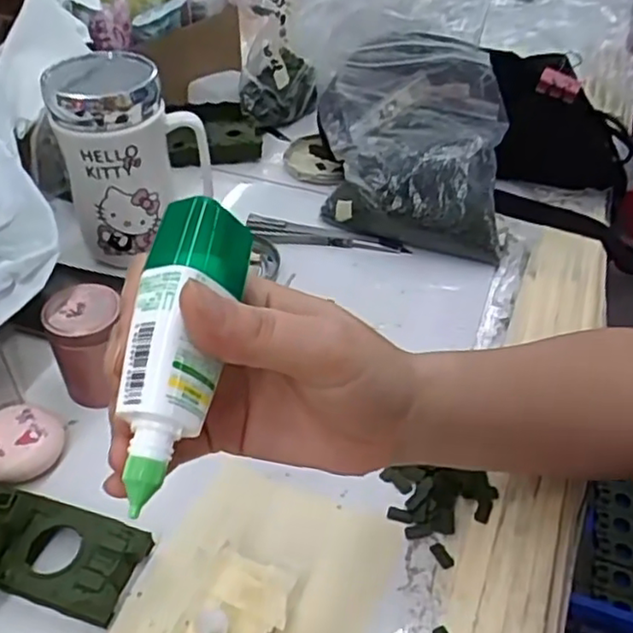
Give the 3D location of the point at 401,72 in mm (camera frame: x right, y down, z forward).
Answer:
(69, -197, 542)

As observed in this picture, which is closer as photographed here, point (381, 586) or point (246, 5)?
point (381, 586)

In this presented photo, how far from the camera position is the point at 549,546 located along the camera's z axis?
348mm

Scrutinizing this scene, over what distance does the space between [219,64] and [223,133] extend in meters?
0.131

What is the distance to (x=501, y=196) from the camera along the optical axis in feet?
1.926

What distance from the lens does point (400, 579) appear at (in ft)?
1.108

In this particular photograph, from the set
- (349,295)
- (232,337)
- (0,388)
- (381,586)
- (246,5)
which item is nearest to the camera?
(232,337)

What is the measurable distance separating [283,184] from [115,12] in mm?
228

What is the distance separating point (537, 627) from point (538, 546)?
0.042 meters

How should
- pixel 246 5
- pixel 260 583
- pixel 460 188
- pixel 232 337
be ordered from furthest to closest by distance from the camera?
1. pixel 246 5
2. pixel 460 188
3. pixel 260 583
4. pixel 232 337

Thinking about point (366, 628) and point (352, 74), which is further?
point (352, 74)

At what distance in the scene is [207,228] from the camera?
220 millimetres

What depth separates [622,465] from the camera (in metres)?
0.363

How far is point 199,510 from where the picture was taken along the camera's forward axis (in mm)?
359

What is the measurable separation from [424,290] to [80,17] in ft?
1.297

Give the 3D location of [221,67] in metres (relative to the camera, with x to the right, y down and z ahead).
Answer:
(-0.102, -0.268, 0.727)

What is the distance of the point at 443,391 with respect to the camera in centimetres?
26.9

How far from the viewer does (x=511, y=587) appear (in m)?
0.332

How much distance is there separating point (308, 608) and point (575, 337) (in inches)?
7.98

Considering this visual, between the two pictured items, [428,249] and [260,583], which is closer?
[260,583]

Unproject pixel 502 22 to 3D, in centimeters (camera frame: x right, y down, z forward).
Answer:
(19.6, -30.9, 70.7)

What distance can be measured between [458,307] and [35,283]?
0.337m

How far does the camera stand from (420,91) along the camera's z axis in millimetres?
560
